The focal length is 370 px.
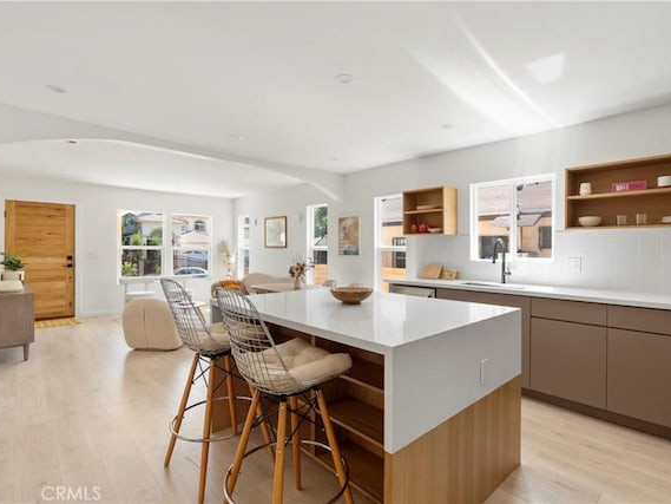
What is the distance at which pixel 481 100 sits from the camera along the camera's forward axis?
2.85 meters

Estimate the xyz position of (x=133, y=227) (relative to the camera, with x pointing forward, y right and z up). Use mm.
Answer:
(7533, -4029, 497)

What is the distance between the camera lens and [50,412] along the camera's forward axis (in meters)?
2.88

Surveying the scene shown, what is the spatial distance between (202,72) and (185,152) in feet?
6.05

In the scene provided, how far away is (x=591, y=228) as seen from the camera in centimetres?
302

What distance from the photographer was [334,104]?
2.98 meters

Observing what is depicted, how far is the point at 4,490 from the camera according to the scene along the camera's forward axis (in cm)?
196

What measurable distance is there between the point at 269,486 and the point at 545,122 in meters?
3.51

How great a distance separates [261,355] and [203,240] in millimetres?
7477

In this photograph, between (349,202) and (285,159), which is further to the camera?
(349,202)

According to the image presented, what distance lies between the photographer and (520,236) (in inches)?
149

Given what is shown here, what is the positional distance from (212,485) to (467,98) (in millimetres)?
3033

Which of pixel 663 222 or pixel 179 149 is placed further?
pixel 179 149

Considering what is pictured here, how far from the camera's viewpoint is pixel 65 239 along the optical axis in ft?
22.3

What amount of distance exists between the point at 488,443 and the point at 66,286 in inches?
296

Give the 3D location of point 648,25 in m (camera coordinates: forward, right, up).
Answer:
(1.87, 1.60, 1.16)

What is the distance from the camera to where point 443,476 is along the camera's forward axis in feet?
5.01

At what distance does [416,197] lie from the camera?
183 inches

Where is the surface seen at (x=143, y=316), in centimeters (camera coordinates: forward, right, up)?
(450, -229, -77)

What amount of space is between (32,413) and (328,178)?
419 cm

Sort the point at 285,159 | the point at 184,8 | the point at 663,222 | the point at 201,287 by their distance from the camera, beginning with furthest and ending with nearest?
the point at 201,287
the point at 285,159
the point at 663,222
the point at 184,8

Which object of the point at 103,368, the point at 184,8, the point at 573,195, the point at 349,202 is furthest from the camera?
the point at 349,202

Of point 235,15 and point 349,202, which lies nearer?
point 235,15
